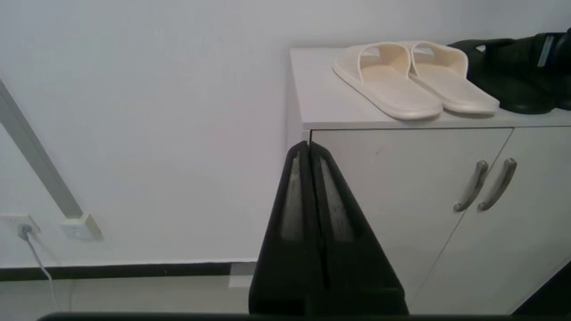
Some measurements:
Of the point at [160, 171] and the point at [503, 157], the one with the larger depth is the point at [160, 171].
Of the point at [404, 127] and the point at [254, 59], the one with the larger depth is the point at [254, 59].
Of the point at [42, 64] and the point at [470, 133], the one with the larger depth is the point at [42, 64].
From the look of it, the point at [244, 201] is 66.8 cm from the camera.
A string stretched from the point at [244, 201] to the point at [503, 157] would measure 49.1 cm.
Straight-line distance, the point at [254, 59] to the point at [160, 171]: 30.8 cm.
